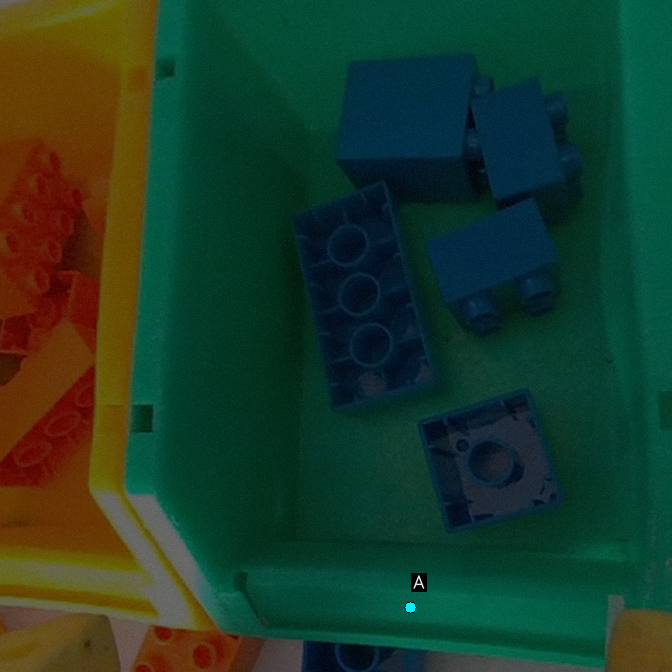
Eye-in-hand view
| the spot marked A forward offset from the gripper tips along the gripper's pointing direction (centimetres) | 6 |
